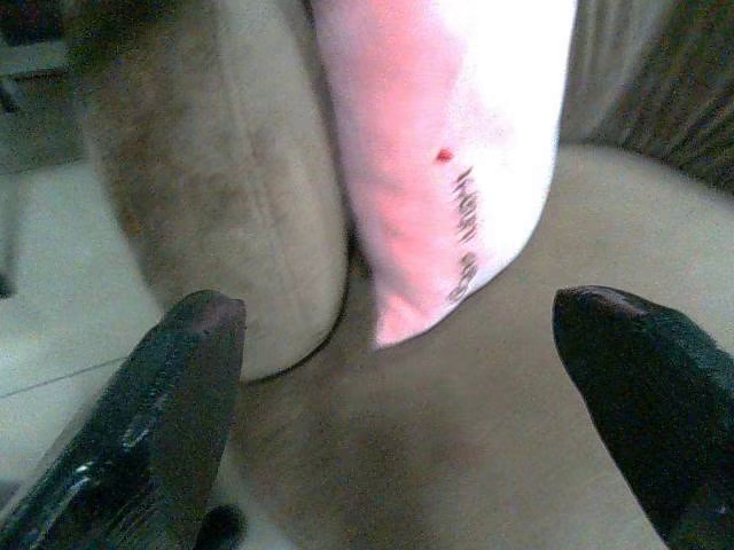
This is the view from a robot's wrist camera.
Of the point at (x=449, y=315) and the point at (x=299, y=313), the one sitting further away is the point at (x=449, y=315).
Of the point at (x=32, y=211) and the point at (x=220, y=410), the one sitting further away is the point at (x=32, y=211).
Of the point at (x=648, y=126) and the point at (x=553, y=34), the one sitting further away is the point at (x=648, y=126).
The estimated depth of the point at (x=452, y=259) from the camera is 13.6 inches.
